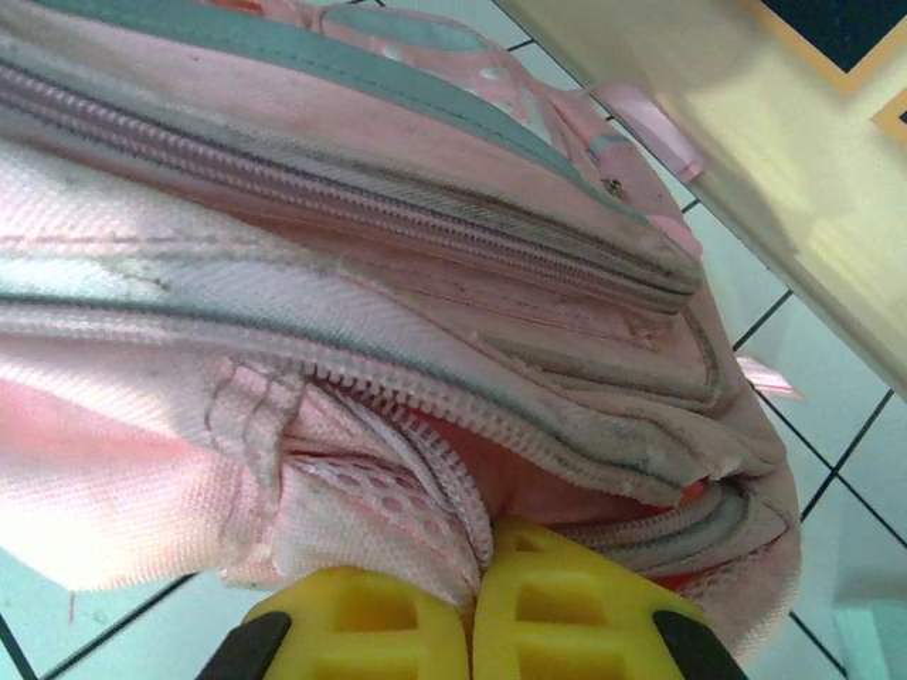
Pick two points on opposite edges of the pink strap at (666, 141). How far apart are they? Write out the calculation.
True size ≈ 11.2 cm
Opposite edges: (605, 82), (699, 173)
Apparent size = √((699 − 605)² + (173 − 82)²) = 131 px
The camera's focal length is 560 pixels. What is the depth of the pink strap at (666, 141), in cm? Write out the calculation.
Distance = focal length × true size / apparent size = 560 × 11.2 / 131 = 47.9 cm
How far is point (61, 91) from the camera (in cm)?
6.7
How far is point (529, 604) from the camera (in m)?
0.070
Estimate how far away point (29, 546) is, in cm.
6.8
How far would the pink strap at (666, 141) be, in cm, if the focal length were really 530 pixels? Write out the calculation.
Distance = focal length × true size / apparent size = 530 × 11.2 / 131 = 45.3 cm
